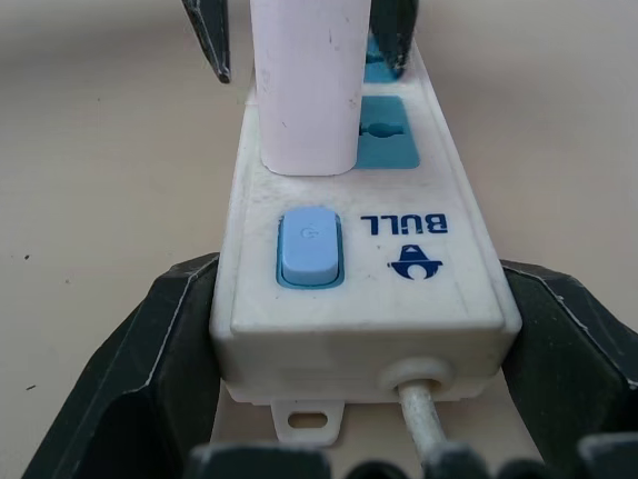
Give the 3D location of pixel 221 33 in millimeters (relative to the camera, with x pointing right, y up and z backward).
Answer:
(-27, 56, -118)

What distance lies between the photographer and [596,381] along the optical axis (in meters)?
0.06

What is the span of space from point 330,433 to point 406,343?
3.1 cm

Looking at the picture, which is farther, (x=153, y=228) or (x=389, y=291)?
(x=153, y=228)

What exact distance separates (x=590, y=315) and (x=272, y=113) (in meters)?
0.07

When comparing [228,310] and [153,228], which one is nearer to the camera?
[228,310]

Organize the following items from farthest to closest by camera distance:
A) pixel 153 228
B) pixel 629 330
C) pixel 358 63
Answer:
pixel 153 228, pixel 358 63, pixel 629 330

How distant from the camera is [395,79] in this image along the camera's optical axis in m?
0.14

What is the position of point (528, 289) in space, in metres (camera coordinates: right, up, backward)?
(0.038, -0.009, -0.080)

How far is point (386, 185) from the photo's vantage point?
102 millimetres

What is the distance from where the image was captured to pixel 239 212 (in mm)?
96

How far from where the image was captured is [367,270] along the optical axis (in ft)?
0.28

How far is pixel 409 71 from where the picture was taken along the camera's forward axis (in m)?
0.14

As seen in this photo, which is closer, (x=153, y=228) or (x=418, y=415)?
(x=418, y=415)

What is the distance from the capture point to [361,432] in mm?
99

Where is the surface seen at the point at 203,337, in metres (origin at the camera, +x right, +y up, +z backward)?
(-0.020, -0.017, -0.078)

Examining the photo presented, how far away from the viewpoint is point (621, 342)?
0.208 ft

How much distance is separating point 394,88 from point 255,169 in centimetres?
5.4

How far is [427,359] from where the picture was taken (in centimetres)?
8.2

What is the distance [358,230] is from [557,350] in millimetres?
42

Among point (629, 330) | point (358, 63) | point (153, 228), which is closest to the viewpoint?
point (629, 330)

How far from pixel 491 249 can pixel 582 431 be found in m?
0.04

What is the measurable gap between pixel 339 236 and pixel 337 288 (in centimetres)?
1.3
